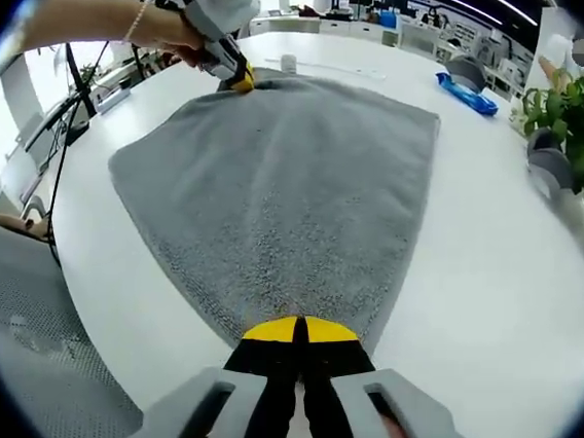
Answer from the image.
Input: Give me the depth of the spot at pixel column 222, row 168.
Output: 199 mm
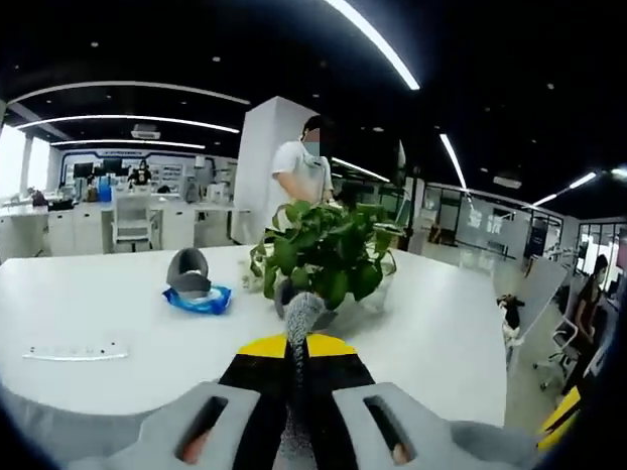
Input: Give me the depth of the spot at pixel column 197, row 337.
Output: 349 mm
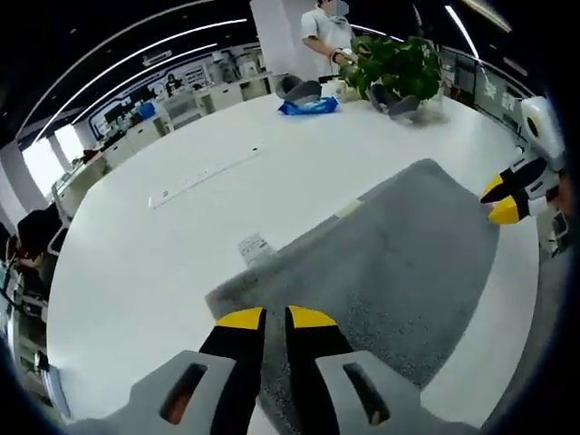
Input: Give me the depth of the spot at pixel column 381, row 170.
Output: 269 mm
